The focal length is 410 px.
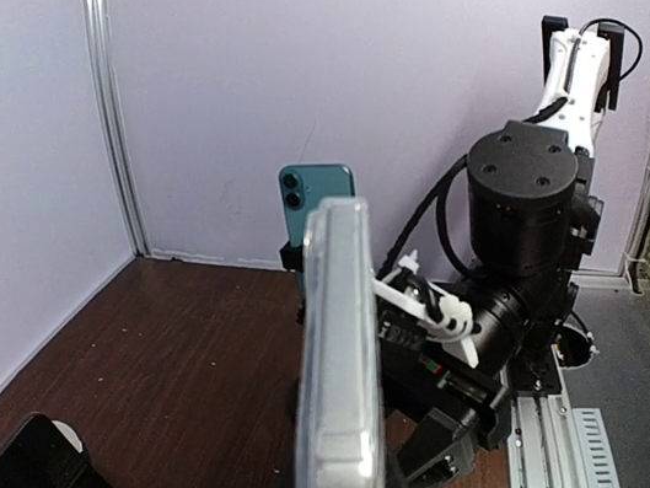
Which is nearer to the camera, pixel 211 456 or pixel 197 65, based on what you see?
pixel 211 456

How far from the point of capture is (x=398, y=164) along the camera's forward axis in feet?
2.222

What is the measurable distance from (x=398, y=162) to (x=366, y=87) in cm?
13.6

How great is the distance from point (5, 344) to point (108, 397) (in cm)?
23.3

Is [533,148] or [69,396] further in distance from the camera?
[69,396]

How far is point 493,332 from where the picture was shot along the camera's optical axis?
0.208 metres

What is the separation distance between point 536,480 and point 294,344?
1.201 feet

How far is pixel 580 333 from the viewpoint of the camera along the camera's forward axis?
0.528 metres

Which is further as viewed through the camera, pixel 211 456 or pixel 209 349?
pixel 209 349

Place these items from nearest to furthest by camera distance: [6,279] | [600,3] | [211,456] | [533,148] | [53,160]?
1. [533,148]
2. [211,456]
3. [600,3]
4. [6,279]
5. [53,160]

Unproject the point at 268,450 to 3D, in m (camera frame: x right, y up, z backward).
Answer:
(-0.064, -0.229, -0.419)

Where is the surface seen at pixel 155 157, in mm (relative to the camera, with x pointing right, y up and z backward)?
(-346, 175, -784)

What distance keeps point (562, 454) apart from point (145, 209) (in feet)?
2.867

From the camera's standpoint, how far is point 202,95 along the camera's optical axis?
2.292 feet

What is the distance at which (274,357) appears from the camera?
1.822 feet

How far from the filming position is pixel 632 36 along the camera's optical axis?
1.525 ft

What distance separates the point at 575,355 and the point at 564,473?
0.657ft

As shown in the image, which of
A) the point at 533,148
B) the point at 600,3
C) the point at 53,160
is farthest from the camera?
the point at 53,160

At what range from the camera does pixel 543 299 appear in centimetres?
22.8

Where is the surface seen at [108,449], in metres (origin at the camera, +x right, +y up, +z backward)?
(-0.262, -0.246, -0.411)

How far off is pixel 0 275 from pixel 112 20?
51.9cm

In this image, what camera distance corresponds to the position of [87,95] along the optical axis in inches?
27.15

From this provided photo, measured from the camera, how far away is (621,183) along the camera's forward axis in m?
0.578
